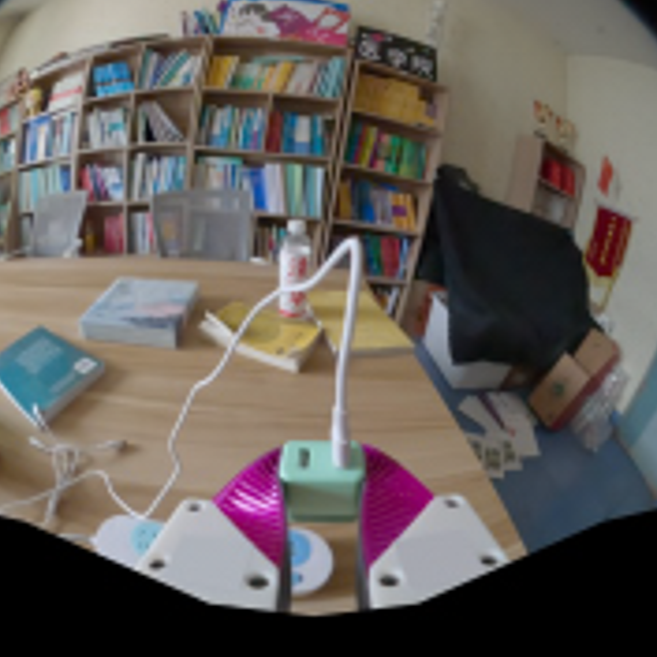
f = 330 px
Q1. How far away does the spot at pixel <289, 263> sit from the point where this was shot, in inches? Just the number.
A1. 24.0

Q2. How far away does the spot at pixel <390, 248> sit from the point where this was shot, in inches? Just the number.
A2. 79.7

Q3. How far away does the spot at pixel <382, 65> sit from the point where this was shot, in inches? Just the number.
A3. 54.1

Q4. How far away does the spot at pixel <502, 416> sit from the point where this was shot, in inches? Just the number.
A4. 65.6

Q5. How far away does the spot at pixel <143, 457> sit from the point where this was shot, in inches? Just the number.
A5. 13.1

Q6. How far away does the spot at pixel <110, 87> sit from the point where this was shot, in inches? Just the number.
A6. 44.3

